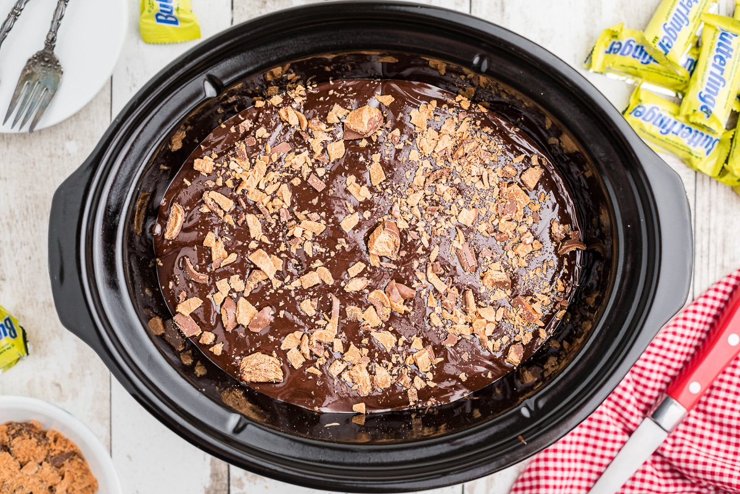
Judging from the image, how far is pixel (523, 49) from the chocolate glaze at (355, 252)?
1. 5.7 centimeters
2. 15.8 centimeters
3. 3.4 centimeters
4. 9.5 centimeters
Answer: 2
Which one is closer to the lens, the crockpot handle at (71, 255) or the yellow candy wrapper at (637, 60), in this image?
1. the yellow candy wrapper
2. the crockpot handle
Answer: 2
What's the distance to the chocolate cake at (367, 246) from the camera position?
1. 15.2 centimeters
2. 46.2 centimeters
3. 80.4 centimeters
4. 26.5 centimeters
Answer: 2
Give an estimate of the distance between the crockpot handle at (71, 255) and the yellow candy wrapper at (637, 60).
1. 38.6 centimeters
2. 78.9 centimeters
3. 112.8 centimeters
4. 55.1 centimeters
Answer: 1
what depth is the chocolate glaze at (355, 252) at
1. 46.2 centimeters
2. 31.4 centimeters
Answer: 1
Tell me the distance from the camera to pixel (524, 133).
1. 26.1 centimeters
2. 47.2 centimeters
3. 85.5 centimeters
4. 154.7 centimeters
Answer: 2
